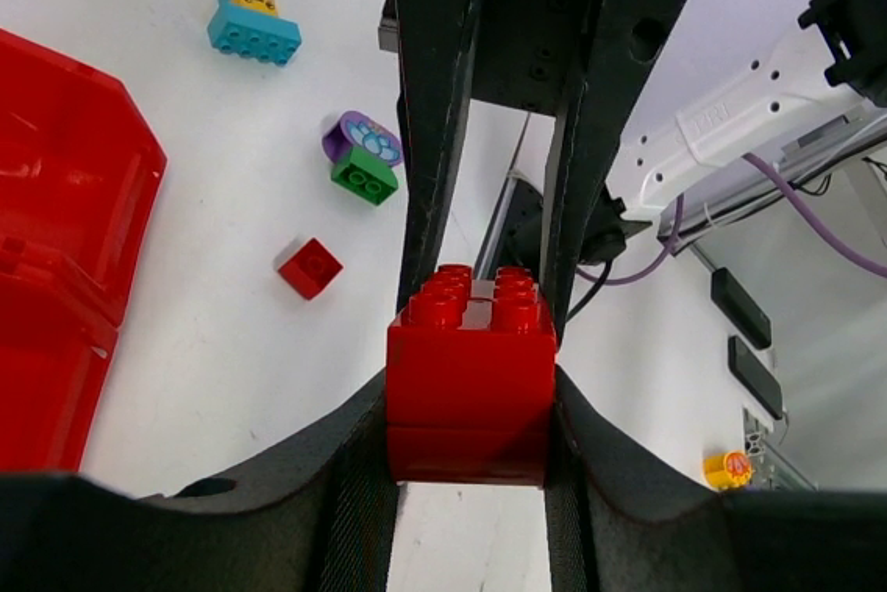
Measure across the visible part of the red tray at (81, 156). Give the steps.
Real span ≈ 20.0 cm
Edge pixels: (82, 64), (82, 453)
Span in pixels = 453 - 64 = 389 px
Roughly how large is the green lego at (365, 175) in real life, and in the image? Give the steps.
Real span ≈ 5.1 cm
Edge pixels: (340, 160), (392, 191)
Span in pixels = √((392 - 340)² + (191 - 160)²) = 61 px
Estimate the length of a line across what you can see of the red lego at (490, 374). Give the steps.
Real span ≈ 3.1 cm
Edge pixels: (386, 371), (553, 377)
Span in pixels = √((553 - 386)² + (377 - 371)²) = 167 px
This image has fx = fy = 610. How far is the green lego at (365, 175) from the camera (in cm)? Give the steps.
Depth = focal length × real span / span in pixels = 610 × 5.1 / 61 = 51.0 cm
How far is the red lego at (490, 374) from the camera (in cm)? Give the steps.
Depth = focal length × real span / span in pixels = 610 × 3.1 / 167 = 11.3 cm
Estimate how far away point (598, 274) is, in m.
0.73
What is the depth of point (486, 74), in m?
0.17
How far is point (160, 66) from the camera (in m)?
0.44
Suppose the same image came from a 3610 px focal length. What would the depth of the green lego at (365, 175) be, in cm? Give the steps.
Depth = focal length × real span / span in pixels = 3610 × 5.1 / 61 = 301.8 cm
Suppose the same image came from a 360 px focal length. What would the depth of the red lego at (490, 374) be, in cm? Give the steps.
Depth = focal length × real span / span in pixels = 360 × 3.1 / 167 = 6.7 cm
